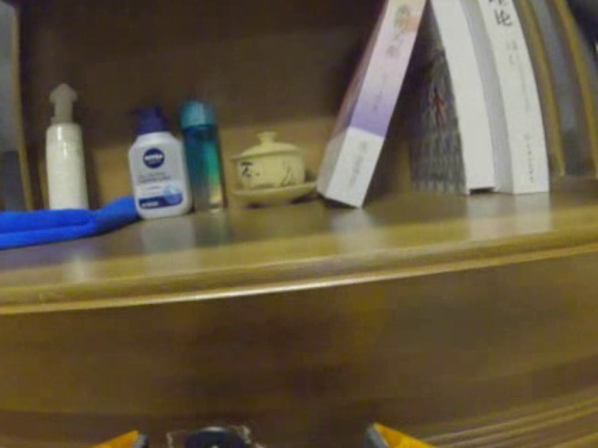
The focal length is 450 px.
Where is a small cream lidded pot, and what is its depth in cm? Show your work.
Location: (270, 165)
Opposite edges: (231, 171), (305, 164)
Apparent span = sqrt((305 - 231)**2 + (171 - 164)**2) = 74 px
True span ~ 7.4 cm
Depth = focal length * true span / apparent span = 450 * 7.4 / 74 = 45.0 cm
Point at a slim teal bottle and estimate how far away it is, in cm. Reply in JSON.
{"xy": [200, 151], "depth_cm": 49.2}
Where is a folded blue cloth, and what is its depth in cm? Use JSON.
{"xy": [52, 226], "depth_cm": 39.2}
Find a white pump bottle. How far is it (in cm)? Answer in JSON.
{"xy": [65, 154], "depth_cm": 47.4}
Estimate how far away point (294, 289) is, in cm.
16.2
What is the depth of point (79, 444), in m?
0.185
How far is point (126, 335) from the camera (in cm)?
17.2
